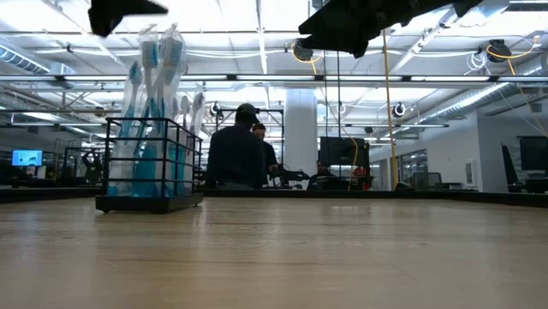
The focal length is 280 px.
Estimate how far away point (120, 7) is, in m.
0.357
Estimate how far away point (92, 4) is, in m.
0.360
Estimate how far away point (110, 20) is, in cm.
37.1
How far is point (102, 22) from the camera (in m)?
0.373
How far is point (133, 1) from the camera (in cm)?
36.5
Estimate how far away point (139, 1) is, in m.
0.368
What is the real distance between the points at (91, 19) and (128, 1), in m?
0.057
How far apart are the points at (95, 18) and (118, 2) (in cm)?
4.1
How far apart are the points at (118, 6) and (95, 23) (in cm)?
4.9
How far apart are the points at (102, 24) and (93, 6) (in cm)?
2.2
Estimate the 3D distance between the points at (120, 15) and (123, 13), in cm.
0.6
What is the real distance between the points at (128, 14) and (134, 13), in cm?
0.9
